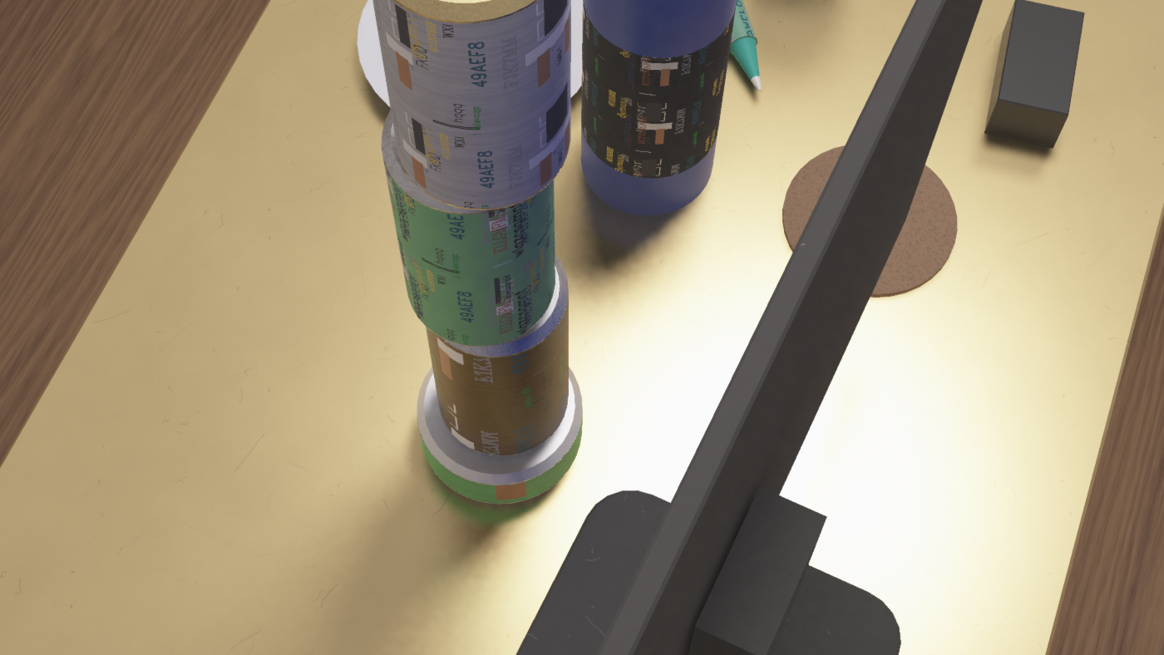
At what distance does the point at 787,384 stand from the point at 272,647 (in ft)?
1.33

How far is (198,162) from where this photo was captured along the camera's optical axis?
3.174ft

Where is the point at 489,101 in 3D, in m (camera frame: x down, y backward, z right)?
(-0.075, -0.564, -0.031)

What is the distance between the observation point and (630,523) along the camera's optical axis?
86.0 centimetres

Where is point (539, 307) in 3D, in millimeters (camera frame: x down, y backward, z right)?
(-9, -731, -19)

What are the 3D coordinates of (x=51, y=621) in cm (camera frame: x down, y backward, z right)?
(14.7, -84.5, -26.5)

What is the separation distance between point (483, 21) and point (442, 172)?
3.67 inches

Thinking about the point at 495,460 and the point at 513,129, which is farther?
the point at 495,460

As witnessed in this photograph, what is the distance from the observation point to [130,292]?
92.9cm

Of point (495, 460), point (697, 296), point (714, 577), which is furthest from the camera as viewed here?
point (697, 296)

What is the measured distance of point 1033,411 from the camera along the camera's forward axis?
90.1 centimetres

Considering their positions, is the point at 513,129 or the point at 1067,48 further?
the point at 1067,48

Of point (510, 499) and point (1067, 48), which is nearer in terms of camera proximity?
point (510, 499)

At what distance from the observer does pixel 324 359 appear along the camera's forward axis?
0.91m

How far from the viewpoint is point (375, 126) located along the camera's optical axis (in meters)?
0.98

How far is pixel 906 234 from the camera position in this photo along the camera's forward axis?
945 millimetres

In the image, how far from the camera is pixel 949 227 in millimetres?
947

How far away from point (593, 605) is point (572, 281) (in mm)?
189

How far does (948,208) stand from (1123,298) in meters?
0.11

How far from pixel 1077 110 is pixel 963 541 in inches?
11.09

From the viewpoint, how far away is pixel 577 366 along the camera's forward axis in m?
0.91

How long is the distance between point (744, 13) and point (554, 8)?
1.558ft

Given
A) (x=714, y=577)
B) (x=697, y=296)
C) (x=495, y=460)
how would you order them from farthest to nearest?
(x=697, y=296) > (x=495, y=460) > (x=714, y=577)
